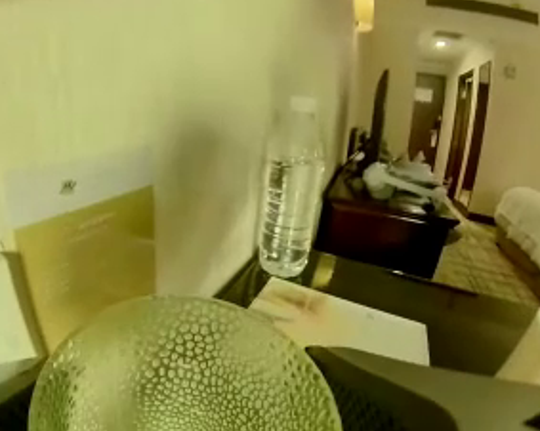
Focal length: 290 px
- camera depth of the spot at pixel (281, 420) (millimetres): 98
- Euclidean distance the spot at pixel (105, 147) to the spot at pixel (418, 281) (millimetres): 440
- depth of the spot at pixel (109, 409) (millimetres): 85
- distance between the spot at pixel (62, 369) and the spot at pixel (369, 252) (millimetres): 1230
- farther item, the spot at pixel (62, 369) vs the spot at pixel (369, 252): spot at pixel (369, 252)
